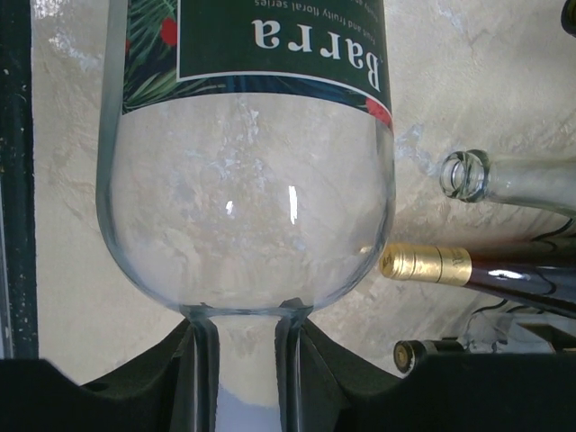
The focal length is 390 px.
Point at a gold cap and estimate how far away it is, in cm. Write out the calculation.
Location: (436, 265)
Edge pixels: (424, 281), (427, 246)
Span in pixels = √((427 − 424)² + (281 − 246)²) = 35 px
Actual span ≈ 2.7 cm
Distance from the camera = focal length × actual span / span in pixels = 390 × 2.7 / 35 = 30.1 cm
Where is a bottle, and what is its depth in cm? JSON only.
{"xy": [573, 186], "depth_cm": 24.1}
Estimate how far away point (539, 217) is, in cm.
33.4
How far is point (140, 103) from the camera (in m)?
0.090
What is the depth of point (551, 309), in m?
0.311
